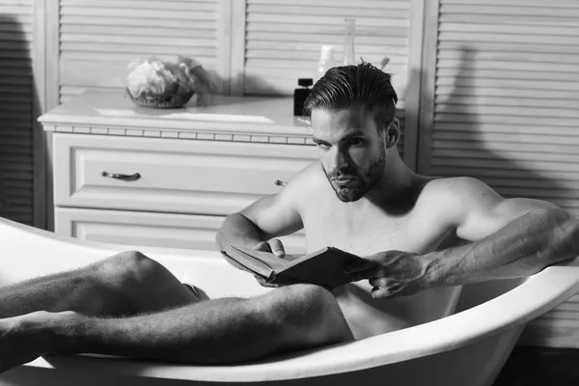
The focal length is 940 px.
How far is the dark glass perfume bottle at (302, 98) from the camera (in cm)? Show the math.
Opposite edges: (305, 77), (298, 116)
Actual span ≈ 12.2 cm
Span in pixels = √((305 - 298)² + (116 - 77)²) = 40 px
Distance = focal length · actual span / span in pixels = 940 · 12.2 / 40 = 286.7 cm
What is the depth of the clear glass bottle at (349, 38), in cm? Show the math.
Opposite edges: (349, 17), (349, 64)
Actual span ≈ 14.9 cm
Span in pixels = 64 - 17 = 47 px
Distance = focal length · actual span / span in pixels = 940 · 14.9 / 47 = 298.0 cm
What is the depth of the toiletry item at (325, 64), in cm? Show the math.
Opposite edges: (323, 45), (317, 80)
Actual span ≈ 11.2 cm
Span in pixels = √((323 - 317)² + (80 - 45)²) = 36 px
Distance = focal length · actual span / span in pixels = 940 · 11.2 / 36 = 292.4 cm
